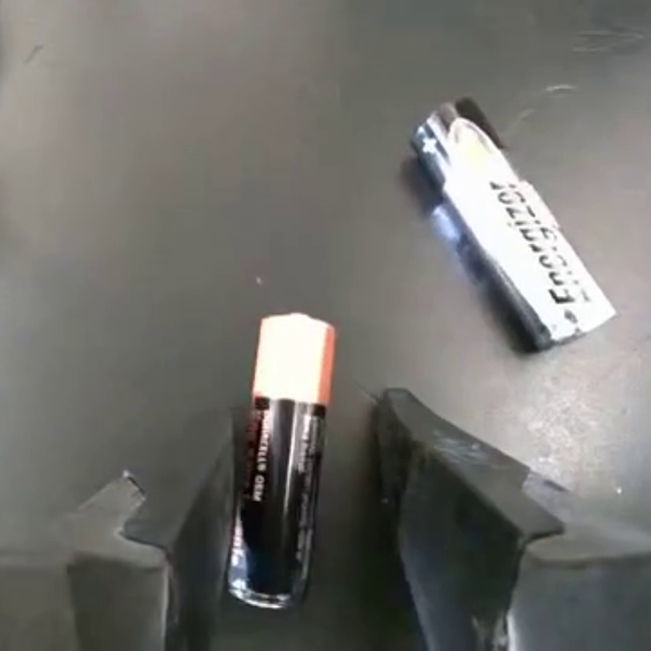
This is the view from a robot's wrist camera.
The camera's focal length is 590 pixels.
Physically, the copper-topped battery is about 5 cm in length.
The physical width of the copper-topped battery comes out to 1 cm.
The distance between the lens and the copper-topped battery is 9 cm.
